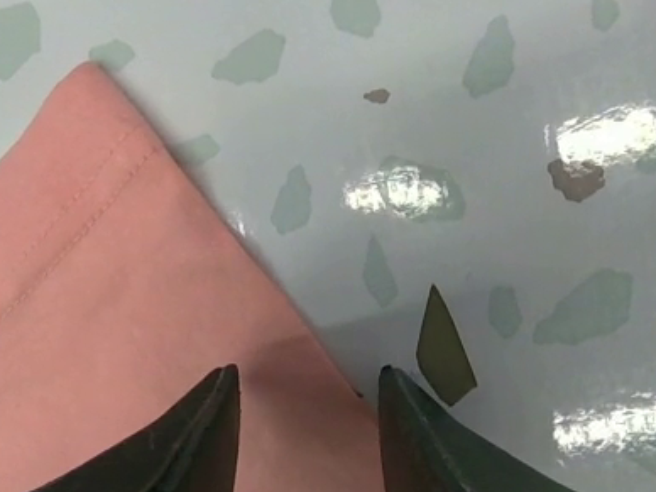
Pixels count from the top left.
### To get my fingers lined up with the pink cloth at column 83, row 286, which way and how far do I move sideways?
5.6 centimetres left

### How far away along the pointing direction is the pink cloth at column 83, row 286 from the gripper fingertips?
2.7 centimetres

